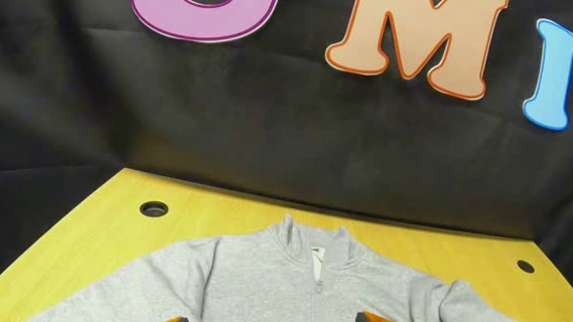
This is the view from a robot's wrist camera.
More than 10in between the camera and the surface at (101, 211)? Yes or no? yes
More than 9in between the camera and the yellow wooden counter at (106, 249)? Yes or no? yes
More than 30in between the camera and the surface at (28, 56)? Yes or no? no
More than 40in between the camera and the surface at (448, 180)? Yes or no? no
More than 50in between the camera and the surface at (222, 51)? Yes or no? no
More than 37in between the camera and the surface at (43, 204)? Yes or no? no
